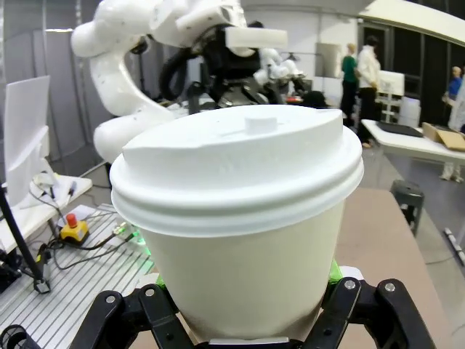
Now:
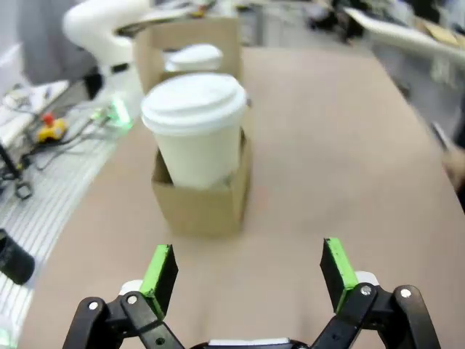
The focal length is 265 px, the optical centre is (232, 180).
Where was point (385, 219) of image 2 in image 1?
out of view
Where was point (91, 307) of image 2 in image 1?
on the gripper
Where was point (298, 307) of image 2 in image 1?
out of view
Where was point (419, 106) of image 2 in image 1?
[430, 211]
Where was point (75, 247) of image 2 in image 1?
out of view
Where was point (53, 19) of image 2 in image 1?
[84, 94]
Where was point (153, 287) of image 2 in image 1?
on the gripper
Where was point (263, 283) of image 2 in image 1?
out of view
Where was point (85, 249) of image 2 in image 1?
out of view
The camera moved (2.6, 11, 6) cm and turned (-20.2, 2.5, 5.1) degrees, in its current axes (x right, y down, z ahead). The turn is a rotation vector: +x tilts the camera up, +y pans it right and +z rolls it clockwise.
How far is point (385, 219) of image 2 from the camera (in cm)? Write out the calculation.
In image 1: out of view, so can't triangulate
Estimated depth ≈ 30.3 cm
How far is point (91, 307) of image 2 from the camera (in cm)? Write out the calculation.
In image 1: it moves with the camera, so can't triangulate
Estimated depth ≈ 8.9 cm
